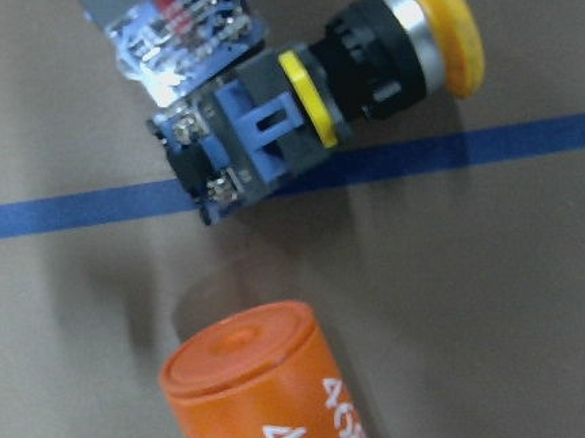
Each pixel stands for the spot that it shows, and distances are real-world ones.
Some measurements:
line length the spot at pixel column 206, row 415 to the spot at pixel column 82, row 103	9.2 centimeters
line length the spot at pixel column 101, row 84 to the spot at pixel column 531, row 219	13.0 centimeters
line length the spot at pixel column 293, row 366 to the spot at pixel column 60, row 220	8.2 centimeters
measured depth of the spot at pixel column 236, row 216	18.3 centimeters
